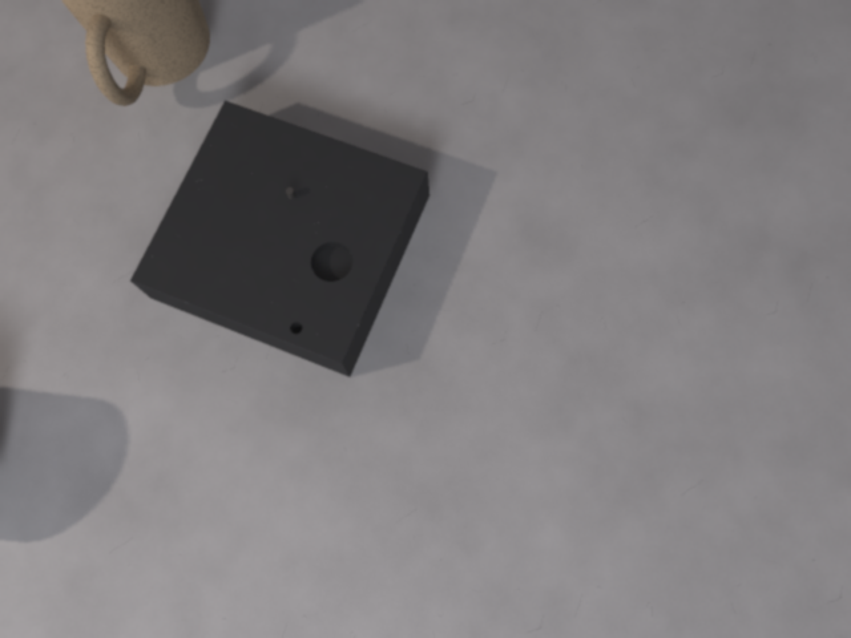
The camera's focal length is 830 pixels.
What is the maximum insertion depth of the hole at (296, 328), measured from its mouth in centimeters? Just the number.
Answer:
0.8
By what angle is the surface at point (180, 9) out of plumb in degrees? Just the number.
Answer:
3
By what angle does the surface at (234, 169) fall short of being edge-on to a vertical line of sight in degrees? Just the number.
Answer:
90
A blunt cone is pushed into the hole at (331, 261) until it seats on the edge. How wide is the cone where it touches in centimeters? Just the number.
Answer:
2.3
